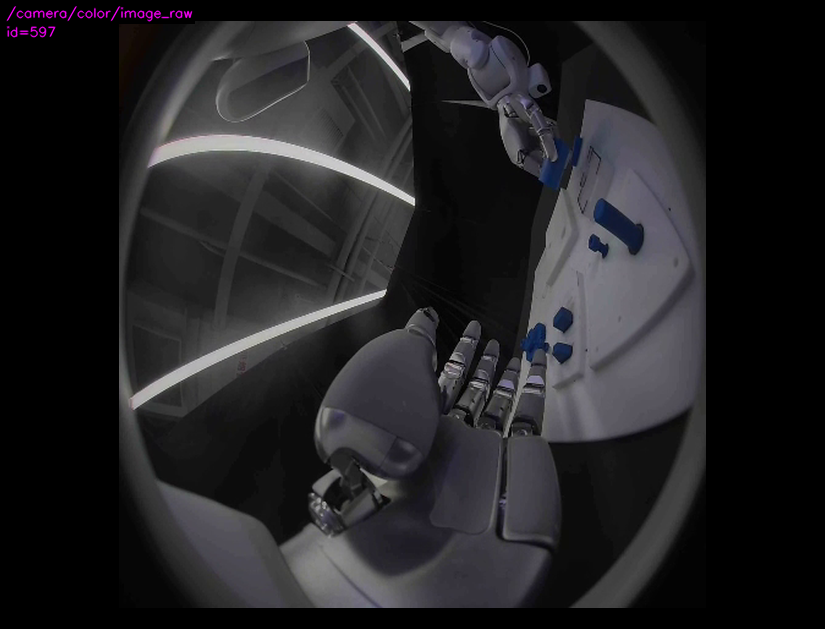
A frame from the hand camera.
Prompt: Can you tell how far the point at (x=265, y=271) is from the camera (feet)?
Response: 5.7 feet from the camera.

